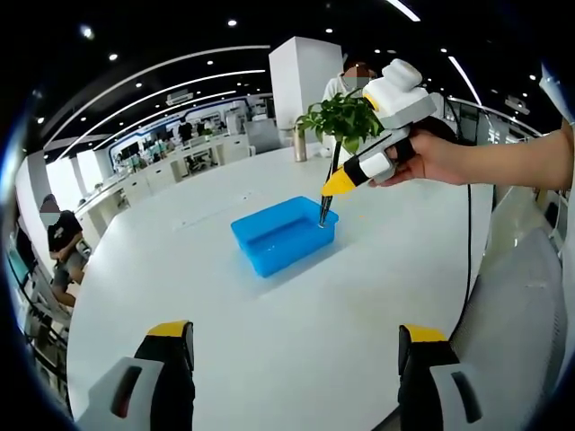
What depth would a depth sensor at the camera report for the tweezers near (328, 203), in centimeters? 26.1 cm
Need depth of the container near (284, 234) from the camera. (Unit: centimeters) 39.1 cm
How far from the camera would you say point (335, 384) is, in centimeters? 15.9 cm
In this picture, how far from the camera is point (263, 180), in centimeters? 68.0 cm
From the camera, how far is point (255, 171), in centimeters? 79.1 cm
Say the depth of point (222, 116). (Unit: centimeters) 416.6 cm
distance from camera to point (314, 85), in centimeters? 231.4 cm
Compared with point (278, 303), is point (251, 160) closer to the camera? no
